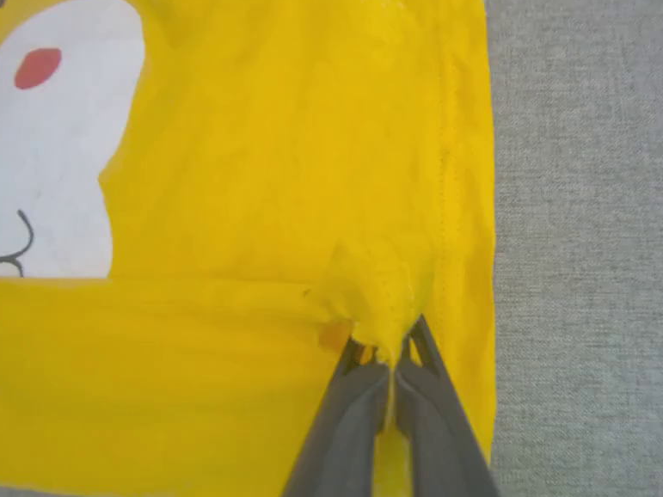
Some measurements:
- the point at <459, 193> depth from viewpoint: 13.6 cm.
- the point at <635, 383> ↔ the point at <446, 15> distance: 13.9 cm.
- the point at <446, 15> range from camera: 15.2 cm.
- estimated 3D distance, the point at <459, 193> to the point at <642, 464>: 9.9 cm.
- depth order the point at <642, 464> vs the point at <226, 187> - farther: The point at <226, 187>.
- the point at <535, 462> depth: 11.9 cm.
